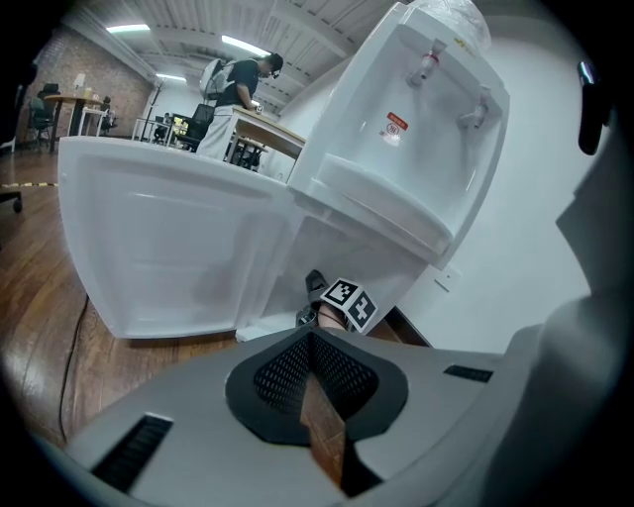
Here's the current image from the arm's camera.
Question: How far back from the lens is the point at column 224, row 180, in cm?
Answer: ~13.8 cm

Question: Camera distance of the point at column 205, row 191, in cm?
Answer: ~15.1 cm

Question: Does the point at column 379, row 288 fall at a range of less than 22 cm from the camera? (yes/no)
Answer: no

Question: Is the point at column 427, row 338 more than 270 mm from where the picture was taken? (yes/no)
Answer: yes

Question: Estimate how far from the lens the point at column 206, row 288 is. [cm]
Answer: ~22.4 cm

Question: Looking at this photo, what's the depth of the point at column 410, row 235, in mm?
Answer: ~182 mm

